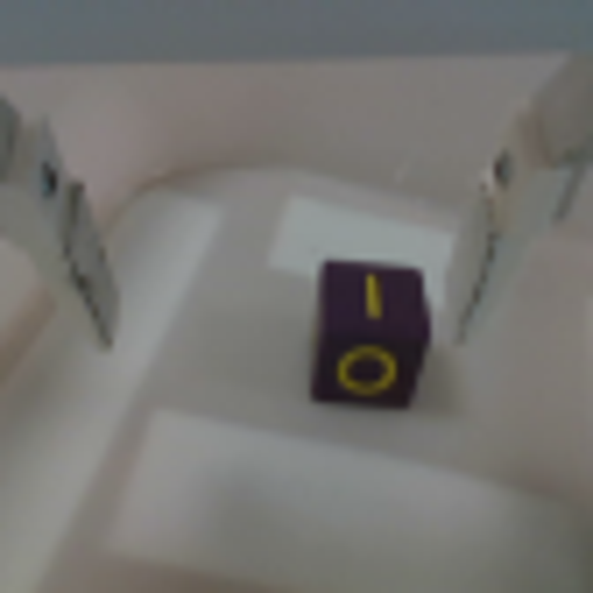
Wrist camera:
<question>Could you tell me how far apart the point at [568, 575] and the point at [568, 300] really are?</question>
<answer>around 12.2 cm</answer>
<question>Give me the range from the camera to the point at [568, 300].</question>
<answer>around 30.4 cm</answer>
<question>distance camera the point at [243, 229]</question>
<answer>around 31.1 cm</answer>
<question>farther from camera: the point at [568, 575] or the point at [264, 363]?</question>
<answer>the point at [264, 363]</answer>
